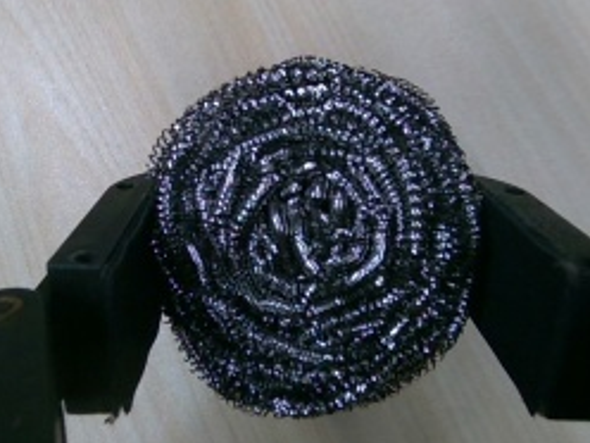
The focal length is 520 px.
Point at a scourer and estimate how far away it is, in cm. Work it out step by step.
Position in the image: (315, 236)
Endpoints: (287, 59), (347, 407)
Apparent size = √((347 - 287)² + (407 - 59)²) = 353 px
True size ≈ 4.9 cm
Depth = focal length · true size / apparent size = 520 · 4.9 / 353 = 7.2 cm
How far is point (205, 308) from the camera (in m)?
0.072
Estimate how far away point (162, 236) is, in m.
0.075
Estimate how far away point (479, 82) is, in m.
0.141
